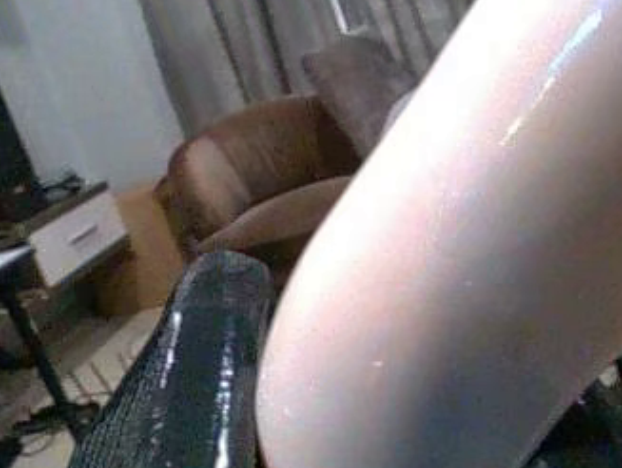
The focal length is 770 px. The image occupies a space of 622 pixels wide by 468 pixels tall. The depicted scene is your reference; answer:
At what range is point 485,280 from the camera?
0.058 metres

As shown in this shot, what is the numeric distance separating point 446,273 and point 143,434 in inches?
1.02

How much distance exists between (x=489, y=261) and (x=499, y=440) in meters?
0.014

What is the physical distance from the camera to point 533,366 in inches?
2.33

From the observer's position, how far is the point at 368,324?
61 millimetres

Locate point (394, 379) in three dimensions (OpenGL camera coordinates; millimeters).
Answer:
(6, -11, -60)

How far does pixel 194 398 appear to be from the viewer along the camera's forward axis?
6.1 cm

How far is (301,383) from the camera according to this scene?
0.209 ft

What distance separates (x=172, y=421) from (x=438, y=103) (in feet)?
0.106

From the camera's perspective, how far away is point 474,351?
59 mm

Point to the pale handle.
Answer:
(522, 202)

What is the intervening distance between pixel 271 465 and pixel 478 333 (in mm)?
21

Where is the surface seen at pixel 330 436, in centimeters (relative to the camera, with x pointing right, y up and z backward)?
(0.1, -1.6, -6.2)

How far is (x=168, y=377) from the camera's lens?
2.50 inches

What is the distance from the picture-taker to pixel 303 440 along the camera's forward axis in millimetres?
63
